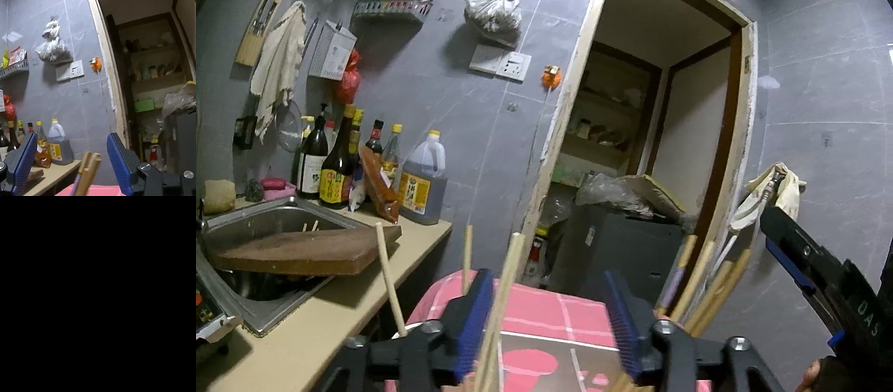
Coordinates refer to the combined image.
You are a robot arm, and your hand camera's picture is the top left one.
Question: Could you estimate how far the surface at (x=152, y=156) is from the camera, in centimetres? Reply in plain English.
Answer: The distance from the camera to the surface at (x=152, y=156) is 158.3 cm.

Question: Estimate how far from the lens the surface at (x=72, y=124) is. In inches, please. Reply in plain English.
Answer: In this image, the depth of the surface at (x=72, y=124) is roughly 33.6 in.

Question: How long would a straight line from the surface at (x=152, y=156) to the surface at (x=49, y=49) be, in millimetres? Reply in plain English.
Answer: A straight line from the surface at (x=152, y=156) to the surface at (x=49, y=49) would be 1499 mm long.

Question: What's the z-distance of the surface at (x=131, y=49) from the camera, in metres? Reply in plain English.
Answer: The surface at (x=131, y=49) has a depth from the camera of 2.041 m.

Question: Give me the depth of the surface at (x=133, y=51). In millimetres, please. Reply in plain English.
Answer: The camera is separated from the surface at (x=133, y=51) by 2029 mm.

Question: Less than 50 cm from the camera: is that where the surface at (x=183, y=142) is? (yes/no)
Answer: No.

